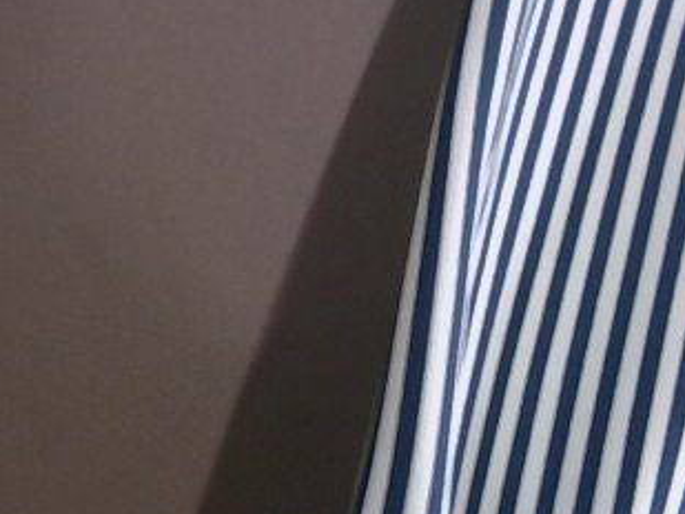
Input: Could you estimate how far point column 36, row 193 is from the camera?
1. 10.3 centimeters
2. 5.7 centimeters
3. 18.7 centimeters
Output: 3
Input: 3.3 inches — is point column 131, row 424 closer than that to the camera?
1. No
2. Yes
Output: 1
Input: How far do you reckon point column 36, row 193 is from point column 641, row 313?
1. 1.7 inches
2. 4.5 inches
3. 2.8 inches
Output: 2
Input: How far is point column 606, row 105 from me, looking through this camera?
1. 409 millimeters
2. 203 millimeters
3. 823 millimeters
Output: 2
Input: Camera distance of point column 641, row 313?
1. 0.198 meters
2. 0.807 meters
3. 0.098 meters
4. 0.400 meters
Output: 1
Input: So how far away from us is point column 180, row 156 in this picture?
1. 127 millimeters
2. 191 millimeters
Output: 2
